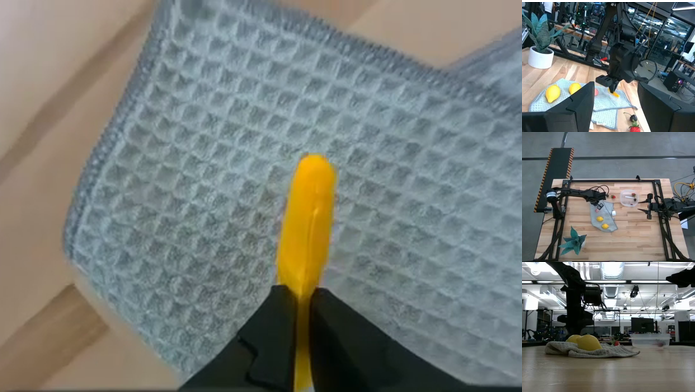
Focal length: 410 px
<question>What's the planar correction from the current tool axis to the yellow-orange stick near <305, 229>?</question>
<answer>right: 0.1 centimetres, then up: 1.9 centimetres</answer>
